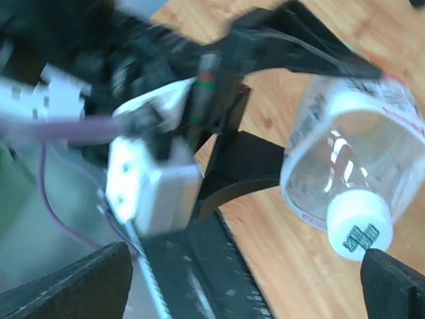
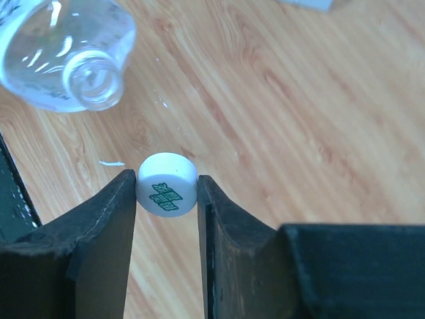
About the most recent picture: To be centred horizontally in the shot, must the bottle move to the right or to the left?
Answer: Right
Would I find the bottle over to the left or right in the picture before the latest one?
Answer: Right
